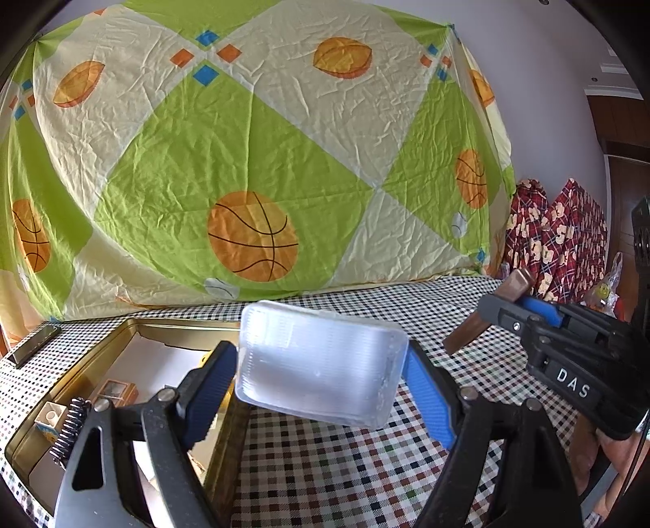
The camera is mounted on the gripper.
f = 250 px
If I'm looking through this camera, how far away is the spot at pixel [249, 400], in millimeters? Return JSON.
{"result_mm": 109}
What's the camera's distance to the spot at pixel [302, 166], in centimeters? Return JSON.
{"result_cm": 39.6}
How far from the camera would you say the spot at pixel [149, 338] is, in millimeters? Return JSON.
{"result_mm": 286}
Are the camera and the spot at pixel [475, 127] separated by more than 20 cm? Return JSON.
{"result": true}
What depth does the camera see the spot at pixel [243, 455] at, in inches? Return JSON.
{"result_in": 6.2}
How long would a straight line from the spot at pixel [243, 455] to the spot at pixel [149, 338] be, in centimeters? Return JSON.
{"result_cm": 22.7}
